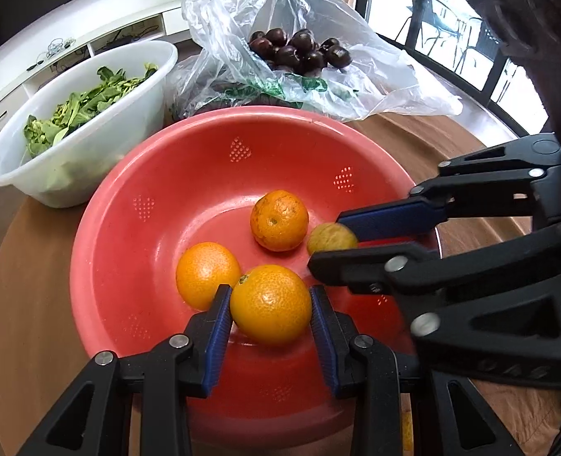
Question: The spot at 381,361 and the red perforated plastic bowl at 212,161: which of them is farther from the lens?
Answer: red perforated plastic bowl at 212,161

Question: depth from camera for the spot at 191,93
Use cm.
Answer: 20.6

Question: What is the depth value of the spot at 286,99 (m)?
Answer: 0.181

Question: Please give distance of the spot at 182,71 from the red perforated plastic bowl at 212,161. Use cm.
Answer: 12.3

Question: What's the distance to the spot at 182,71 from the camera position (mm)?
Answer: 208

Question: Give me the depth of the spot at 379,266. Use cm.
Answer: 9.0

